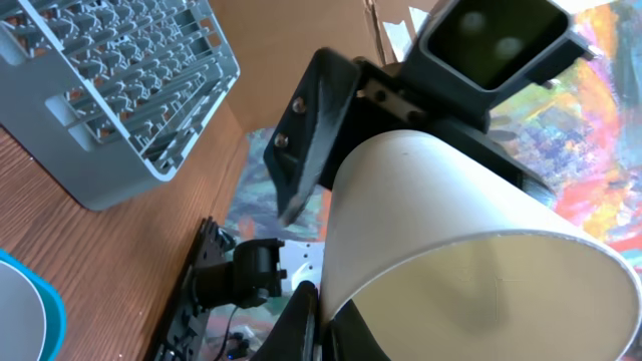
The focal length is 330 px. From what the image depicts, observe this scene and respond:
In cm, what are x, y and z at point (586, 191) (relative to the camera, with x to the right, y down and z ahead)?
(88.8, 3.1, 108.2)

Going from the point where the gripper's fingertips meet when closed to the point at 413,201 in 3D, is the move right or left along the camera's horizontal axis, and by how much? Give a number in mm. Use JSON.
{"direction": "right", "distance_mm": 23}

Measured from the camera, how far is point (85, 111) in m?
0.329

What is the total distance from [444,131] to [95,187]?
38.3 centimetres

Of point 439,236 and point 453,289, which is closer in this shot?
point 439,236

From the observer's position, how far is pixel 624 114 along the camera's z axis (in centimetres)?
96.5

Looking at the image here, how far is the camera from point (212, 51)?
72.9 cm

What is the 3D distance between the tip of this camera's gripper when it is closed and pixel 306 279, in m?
0.358

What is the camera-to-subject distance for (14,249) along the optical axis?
0.304m

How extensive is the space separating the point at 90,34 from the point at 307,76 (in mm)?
474

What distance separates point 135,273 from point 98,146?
178 millimetres

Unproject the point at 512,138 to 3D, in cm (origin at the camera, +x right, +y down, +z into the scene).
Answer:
(59.2, -13.3, 100.7)

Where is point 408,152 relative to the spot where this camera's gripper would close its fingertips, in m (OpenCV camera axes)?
(0.029, -0.043, 0.011)

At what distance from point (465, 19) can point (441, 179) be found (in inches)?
3.48

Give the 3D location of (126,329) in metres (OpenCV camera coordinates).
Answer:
(-0.236, 0.179, 0.390)

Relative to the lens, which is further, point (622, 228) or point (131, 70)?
point (622, 228)

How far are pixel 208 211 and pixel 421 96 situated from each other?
1.829ft

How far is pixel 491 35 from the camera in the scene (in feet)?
0.443

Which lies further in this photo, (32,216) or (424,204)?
(32,216)

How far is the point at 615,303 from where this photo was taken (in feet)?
0.264

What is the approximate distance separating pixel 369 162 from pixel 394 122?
2.65 inches

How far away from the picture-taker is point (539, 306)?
0.324ft

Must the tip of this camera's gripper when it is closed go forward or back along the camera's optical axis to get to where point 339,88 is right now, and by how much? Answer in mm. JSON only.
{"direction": "forward", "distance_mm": 40}

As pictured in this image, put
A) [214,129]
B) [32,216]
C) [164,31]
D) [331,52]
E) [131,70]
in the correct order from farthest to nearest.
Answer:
1. [214,129]
2. [164,31]
3. [131,70]
4. [32,216]
5. [331,52]

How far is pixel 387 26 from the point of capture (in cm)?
78.3

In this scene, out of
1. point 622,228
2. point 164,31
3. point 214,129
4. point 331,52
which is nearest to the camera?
point 331,52

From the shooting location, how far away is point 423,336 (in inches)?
4.43
